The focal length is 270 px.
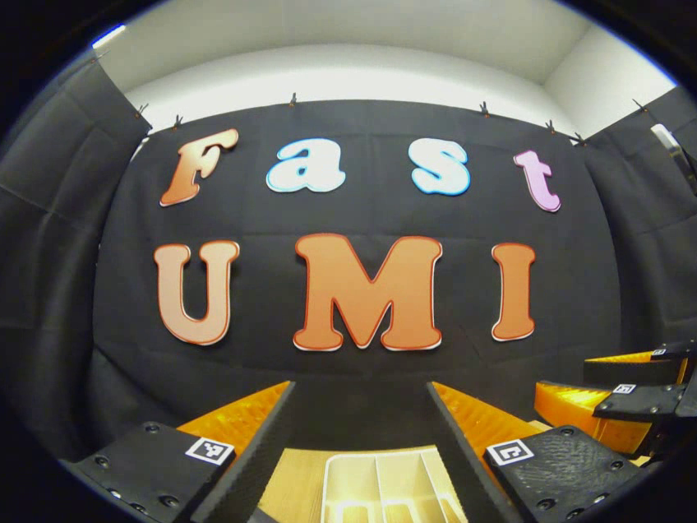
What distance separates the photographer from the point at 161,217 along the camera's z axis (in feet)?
2.294

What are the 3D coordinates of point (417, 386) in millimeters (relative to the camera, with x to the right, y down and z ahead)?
(180, 377, 608)

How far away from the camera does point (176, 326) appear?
0.633 metres

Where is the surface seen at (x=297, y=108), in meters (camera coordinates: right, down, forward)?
(-0.180, -0.606, 0.757)

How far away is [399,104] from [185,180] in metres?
0.786

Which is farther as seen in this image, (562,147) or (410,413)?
(562,147)

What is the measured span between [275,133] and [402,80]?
592 millimetres

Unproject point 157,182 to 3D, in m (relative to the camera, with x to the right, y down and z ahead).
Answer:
(-0.692, -0.335, 0.725)

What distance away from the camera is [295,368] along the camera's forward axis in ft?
1.999

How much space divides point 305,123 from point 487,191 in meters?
0.622

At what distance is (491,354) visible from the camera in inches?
24.39

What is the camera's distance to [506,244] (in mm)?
664

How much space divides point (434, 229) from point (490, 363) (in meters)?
0.463

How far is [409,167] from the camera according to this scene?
2.355 feet

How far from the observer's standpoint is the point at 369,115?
75.0cm

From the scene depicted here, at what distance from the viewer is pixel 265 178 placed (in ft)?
2.302

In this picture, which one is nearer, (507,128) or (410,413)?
(410,413)

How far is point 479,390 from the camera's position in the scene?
0.601 m

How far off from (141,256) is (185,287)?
24.3 cm

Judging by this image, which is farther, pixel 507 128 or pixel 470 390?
pixel 507 128

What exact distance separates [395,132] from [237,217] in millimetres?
562
